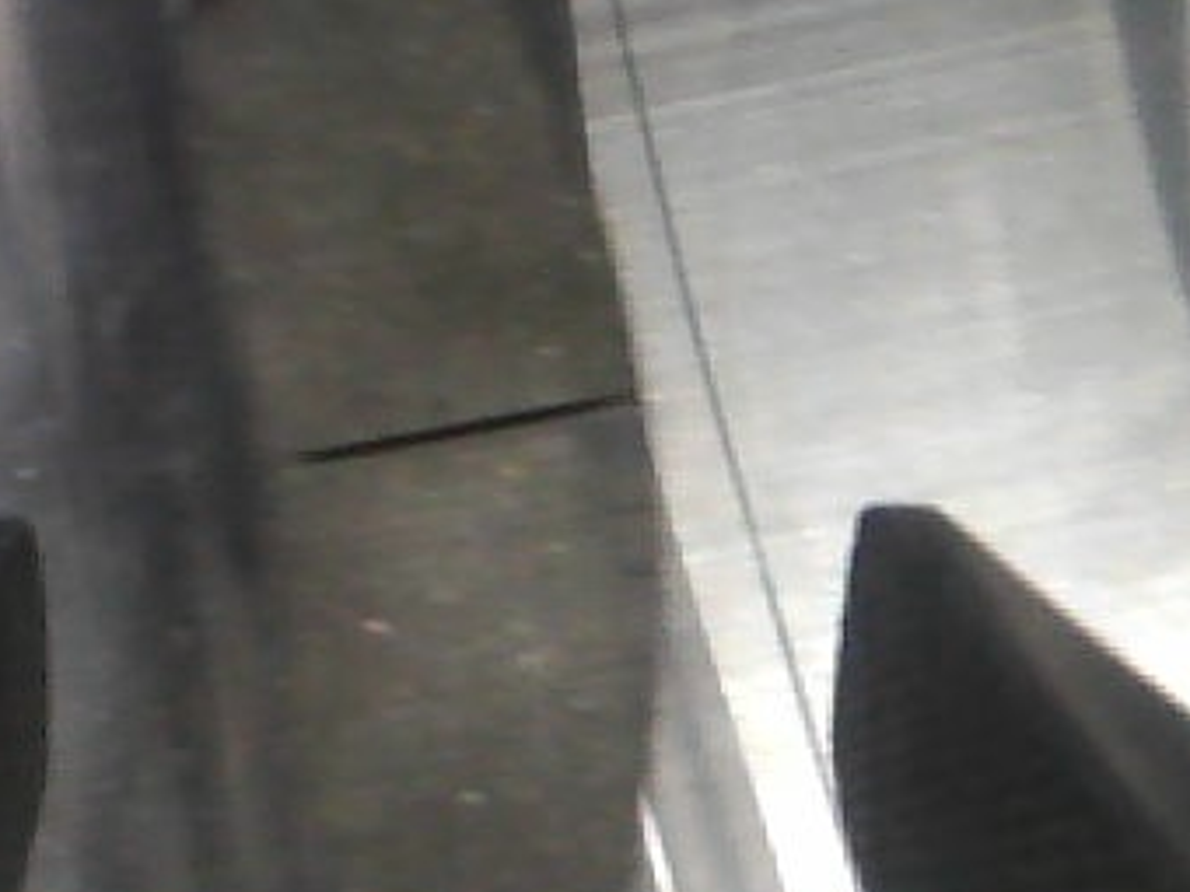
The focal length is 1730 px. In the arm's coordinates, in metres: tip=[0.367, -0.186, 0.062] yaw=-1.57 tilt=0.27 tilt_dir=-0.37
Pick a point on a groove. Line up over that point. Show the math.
Groove: at (463, 428)
Spot straight below the gripper: (398, 453)
Offset right in the picture ≈ 0.006 m
Offset up in the picture ≈ 0.002 m
Picture right, in the arm's axes = (cos(yaw), sin(yaw)) = (cos(-1.57), sin(-1.57)) = (0.001, -1.000)
Picture up, in the arm's axes = (-sin(yaw), cos(yaw)) = (1.000, 0.001)
Move = offset right × picture right + offset up × picture up = 0.006 × (0.001, -1.000) + 0.002 × (1.000, 0.001) = (0.002, -0.006) m
Goal = tip + move = (0.367, -0.186) + (0.002, -0.006) = (0.369, -0.192) m
Distance to move = √(0.002² + (-0.006)²) = 0.006 m
Lined up already (within 0.02 m)? 0.006 < 0.02, so yes
